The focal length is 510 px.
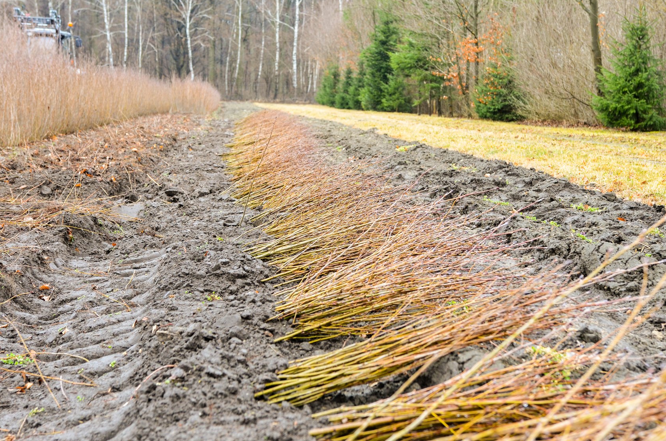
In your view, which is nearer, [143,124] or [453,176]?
[453,176]

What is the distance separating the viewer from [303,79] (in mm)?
38994

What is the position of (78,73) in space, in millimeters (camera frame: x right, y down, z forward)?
(-4810, -2797, 9885)

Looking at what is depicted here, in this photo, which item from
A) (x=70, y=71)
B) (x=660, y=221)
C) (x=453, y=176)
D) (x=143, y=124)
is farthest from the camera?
(x=143, y=124)

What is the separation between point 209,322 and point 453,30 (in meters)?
16.5

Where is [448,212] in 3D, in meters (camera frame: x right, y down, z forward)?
(0.87, -0.06, 3.80)

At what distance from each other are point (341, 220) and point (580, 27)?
41.5 ft

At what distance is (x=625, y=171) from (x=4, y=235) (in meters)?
6.26

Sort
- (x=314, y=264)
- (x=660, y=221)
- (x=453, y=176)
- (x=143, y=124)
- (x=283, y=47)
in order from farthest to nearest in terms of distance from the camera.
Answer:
(x=283, y=47), (x=143, y=124), (x=453, y=176), (x=314, y=264), (x=660, y=221)

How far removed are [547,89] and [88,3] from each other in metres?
34.0

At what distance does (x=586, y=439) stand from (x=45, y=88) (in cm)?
900

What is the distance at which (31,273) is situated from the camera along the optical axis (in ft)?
11.4

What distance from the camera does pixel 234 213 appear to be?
4.78 metres

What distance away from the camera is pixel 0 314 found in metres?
3.01

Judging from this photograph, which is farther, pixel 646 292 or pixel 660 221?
pixel 646 292

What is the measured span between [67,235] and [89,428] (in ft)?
8.38

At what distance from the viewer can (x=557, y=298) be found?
1.63 metres

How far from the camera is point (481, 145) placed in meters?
8.32

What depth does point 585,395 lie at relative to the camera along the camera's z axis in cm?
164

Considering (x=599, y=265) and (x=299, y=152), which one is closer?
(x=599, y=265)

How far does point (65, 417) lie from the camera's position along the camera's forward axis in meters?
2.15

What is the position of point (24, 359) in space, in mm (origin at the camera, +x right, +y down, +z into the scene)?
(-1533, 690, 2624)

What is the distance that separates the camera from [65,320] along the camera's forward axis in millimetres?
3026
